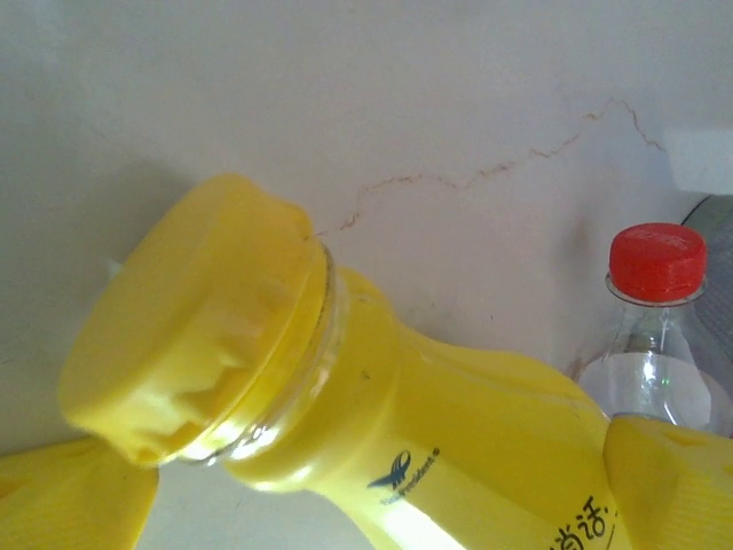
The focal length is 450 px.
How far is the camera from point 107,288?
7.6 cm

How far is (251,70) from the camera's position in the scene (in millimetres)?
86

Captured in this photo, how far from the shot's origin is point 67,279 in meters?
0.07

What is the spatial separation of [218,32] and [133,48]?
1.5cm

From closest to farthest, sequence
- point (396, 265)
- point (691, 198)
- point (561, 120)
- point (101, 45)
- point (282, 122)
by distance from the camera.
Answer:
point (101, 45)
point (282, 122)
point (396, 265)
point (561, 120)
point (691, 198)

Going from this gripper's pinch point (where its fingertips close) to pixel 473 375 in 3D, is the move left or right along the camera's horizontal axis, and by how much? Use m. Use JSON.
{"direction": "right", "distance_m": 0.020}

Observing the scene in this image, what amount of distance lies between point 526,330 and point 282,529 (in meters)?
0.11

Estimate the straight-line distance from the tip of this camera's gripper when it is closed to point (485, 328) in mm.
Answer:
76

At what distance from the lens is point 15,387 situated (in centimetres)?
7.3

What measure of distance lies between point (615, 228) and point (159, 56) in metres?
0.20

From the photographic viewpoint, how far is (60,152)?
0.07 m

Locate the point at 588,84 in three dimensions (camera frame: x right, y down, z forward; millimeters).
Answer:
(81, -70, 163)

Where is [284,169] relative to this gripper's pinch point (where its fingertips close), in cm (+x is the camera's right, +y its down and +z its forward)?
(-1.9, -5.7, 0.1)

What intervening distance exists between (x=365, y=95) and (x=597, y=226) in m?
0.14

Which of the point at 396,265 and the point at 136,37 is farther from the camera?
the point at 396,265

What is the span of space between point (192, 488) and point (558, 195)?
0.15 m

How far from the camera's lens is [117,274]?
0.08m

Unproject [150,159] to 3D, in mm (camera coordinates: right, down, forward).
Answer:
(-38, -20, 78)

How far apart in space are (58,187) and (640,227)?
6.83 inches

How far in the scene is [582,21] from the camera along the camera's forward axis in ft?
0.50

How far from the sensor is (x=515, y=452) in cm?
8.7

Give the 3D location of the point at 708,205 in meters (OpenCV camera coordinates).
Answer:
(0.212, -0.043, 0.276)

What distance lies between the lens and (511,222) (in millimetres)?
153

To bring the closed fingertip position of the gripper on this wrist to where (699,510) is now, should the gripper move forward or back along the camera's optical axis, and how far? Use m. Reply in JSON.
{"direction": "back", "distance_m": 0.027}

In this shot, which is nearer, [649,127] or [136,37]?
[136,37]

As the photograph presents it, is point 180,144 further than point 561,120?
No

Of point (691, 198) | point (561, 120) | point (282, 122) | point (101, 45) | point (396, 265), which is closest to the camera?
point (101, 45)
